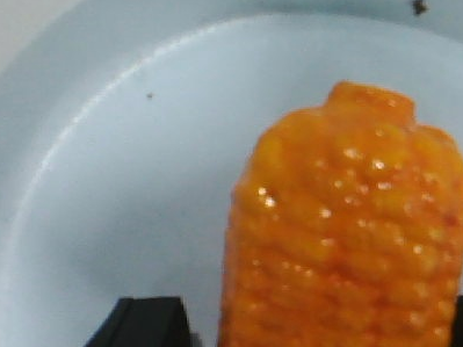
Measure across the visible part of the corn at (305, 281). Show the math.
Actual size ≈ 4.2 cm
Edge pixels: (224, 276), (456, 292)
Size in pixels = sqrt((456 - 224)^2 + (292 - 276)^2) = 233 px
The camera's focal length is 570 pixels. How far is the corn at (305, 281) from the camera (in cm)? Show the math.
Distance from the camera = focal length * actual size / size in pixels = 570 * 4.2 / 233 = 10.3 cm
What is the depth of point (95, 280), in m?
0.142
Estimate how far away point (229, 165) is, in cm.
13.9
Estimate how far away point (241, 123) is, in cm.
13.9
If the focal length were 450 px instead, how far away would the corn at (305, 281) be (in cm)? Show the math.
Distance from the camera = focal length * actual size / size in pixels = 450 * 4.2 / 233 = 8.1 cm
